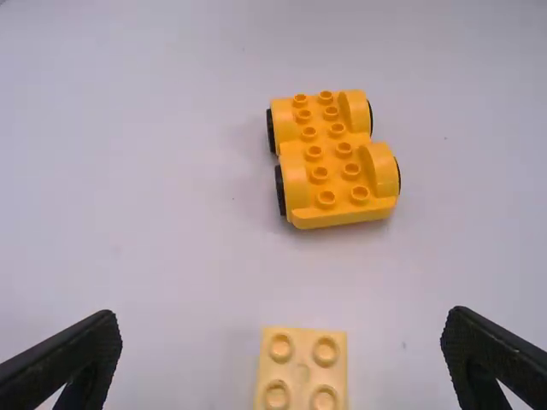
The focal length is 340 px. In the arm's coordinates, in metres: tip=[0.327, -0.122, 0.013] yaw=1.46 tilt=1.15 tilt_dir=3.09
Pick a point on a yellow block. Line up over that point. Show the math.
Yellow block: pixel (302, 371)
Where the gripper would land: (293, 361)
Error right in the image ≈ 0.003 m
Error up in the image ≈ -0.004 m
Image right, in the arm's axes = (cos(yaw), sin(yaw)) = (cos(1.46), sin(1.46)) = (0.111, 0.994)
Image up, in the arm's axes = (-sin(yaw), cos(yaw)) = (-0.994, 0.111)
Move = error right × image right + error up × image up = 0.003 × (0.111, 0.994) + (-0.004) × (-0.994, 0.111) = (0.004, 0.003) m
Target = tip + move = (0.327, -0.122) + (0.004, 0.003) = (0.331, -0.119) m
Distance to move = √(0.004² + 0.003²) = 0.005 m
Lined up before moving (within 0.02 m)? 0.005 < 0.02, so yes
